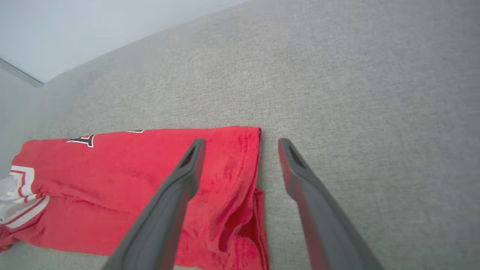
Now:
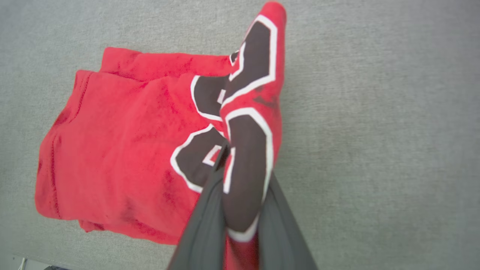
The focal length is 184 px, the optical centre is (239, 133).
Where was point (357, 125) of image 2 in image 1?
[426, 179]
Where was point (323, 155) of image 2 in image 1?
[395, 214]
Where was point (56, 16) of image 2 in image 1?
[123, 87]
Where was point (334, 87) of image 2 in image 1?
[392, 140]
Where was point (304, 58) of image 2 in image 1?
[354, 114]
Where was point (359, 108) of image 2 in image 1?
[424, 161]
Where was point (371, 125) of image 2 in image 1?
[441, 178]
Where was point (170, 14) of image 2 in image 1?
[222, 83]
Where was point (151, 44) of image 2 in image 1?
[206, 109]
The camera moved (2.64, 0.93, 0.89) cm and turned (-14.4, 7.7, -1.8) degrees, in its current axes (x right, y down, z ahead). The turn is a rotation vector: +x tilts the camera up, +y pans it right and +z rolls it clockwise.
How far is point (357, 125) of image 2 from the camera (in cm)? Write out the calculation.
Match in image 1: (426, 179)
Lens distortion: too large to triangulate
Depth by eye ≈ 14.4 cm
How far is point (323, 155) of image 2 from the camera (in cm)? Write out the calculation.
Match in image 1: (395, 214)
Lens distortion: too large to triangulate
Depth by eye ≈ 14.4 cm
